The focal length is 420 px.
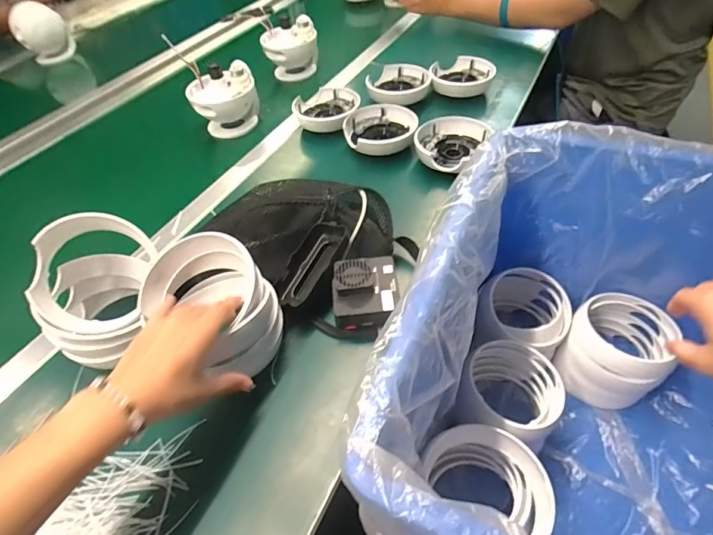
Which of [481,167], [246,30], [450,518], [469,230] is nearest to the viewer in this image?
[450,518]

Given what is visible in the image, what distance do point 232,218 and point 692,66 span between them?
1.129m

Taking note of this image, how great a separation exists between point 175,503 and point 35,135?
2.825 ft

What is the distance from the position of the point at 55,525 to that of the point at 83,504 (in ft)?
0.071

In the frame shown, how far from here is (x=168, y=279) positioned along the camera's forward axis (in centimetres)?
43.0

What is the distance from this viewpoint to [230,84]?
789mm

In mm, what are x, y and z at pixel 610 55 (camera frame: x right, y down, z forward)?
(588, -490, 966)

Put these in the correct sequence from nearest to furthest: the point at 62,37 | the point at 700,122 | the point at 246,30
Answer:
the point at 246,30, the point at 62,37, the point at 700,122

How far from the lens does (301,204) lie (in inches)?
20.01

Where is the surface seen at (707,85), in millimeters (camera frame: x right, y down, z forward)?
(1797, -930, 2134)

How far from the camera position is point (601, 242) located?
0.495 metres

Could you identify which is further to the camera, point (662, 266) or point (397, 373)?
point (662, 266)

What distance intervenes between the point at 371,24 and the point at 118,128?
878 millimetres

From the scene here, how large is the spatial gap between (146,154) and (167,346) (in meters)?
0.895

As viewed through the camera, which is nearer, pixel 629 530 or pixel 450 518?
pixel 450 518

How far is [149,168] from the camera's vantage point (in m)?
1.109

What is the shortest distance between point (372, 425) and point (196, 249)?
0.264 metres

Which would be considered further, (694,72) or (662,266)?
(694,72)

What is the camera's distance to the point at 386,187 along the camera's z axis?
0.648 m

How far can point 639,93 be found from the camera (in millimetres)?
970

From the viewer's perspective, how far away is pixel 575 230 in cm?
50.3

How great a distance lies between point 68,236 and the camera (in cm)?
42.9

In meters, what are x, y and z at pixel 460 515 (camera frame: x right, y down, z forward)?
(0.056, 0.134, 0.225)
